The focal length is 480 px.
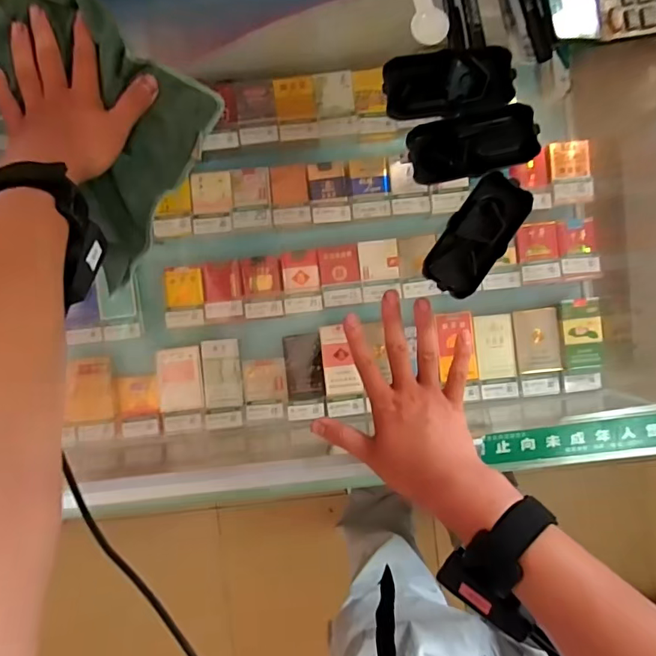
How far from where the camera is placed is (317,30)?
648 mm

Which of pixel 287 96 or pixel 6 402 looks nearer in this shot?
pixel 6 402

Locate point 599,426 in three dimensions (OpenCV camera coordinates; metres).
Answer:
(0.256, 0.093, 0.451)

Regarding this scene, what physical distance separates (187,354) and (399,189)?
38.9cm

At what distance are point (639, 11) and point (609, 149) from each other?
3.092 ft

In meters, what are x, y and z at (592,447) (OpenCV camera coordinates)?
(0.246, 0.111, 0.446)

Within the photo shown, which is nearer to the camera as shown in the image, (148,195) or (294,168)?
(148,195)

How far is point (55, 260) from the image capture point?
0.30 meters

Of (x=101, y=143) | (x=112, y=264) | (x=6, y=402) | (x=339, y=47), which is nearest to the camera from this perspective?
(x=6, y=402)

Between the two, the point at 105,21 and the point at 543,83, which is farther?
the point at 543,83

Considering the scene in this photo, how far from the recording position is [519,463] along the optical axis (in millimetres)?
465

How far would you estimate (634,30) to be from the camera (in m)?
0.41

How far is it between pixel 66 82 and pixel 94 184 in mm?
93

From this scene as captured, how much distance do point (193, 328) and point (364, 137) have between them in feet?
1.20

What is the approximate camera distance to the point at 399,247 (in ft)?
2.24

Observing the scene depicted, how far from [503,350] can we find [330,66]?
0.48 m

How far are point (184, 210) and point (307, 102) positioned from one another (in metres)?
0.23

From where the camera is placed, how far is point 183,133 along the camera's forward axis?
434 mm

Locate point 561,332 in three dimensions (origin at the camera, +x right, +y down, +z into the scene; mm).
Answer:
(341, 7, 699)

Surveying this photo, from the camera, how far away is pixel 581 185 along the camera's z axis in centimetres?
66.7

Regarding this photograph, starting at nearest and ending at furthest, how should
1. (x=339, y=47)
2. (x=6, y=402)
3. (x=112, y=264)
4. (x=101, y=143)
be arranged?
(x=6, y=402), (x=101, y=143), (x=112, y=264), (x=339, y=47)

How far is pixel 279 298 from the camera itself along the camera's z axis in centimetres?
68.6

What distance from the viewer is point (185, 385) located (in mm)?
707
